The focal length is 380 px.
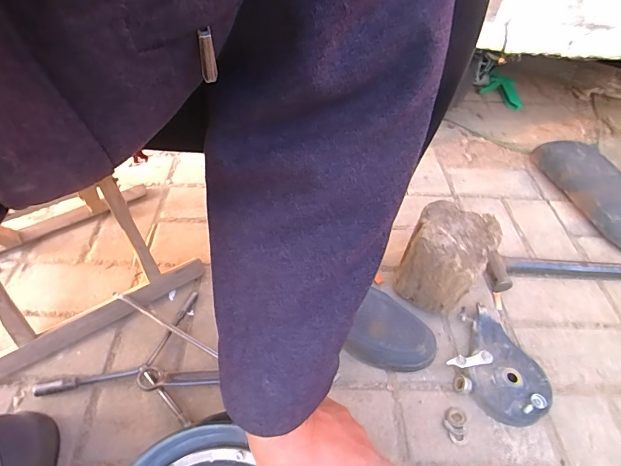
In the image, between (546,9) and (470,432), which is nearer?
(470,432)

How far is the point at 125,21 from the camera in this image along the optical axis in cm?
12.4

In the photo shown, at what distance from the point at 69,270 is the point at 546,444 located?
0.75m

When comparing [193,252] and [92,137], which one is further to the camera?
[193,252]

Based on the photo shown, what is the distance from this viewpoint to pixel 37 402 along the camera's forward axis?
47.2cm

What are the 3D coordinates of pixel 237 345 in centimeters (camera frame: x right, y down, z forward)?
(-4.8, 7.3, 24.3)

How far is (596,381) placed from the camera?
0.57 m

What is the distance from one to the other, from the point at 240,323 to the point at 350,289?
0.243 ft

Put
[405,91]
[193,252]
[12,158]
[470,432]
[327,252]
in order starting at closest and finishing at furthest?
[12,158] → [405,91] → [327,252] → [470,432] → [193,252]

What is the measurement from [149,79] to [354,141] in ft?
0.33

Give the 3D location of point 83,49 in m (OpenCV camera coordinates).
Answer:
(-0.077, -0.062, 0.124)

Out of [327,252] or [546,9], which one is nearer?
[327,252]

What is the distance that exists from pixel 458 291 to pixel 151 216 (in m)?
0.56

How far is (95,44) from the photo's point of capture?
12.5cm

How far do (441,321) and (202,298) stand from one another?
0.39m

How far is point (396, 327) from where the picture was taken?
0.53 metres

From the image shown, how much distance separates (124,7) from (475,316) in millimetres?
608

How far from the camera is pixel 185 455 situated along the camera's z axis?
0.34 metres

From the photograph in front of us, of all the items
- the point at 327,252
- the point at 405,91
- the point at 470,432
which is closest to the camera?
the point at 405,91

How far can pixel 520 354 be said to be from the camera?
562 millimetres

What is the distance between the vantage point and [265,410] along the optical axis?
0.25m

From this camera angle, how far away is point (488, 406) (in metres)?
0.51

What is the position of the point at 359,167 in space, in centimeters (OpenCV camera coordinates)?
(2.6, -3.5, 20.3)
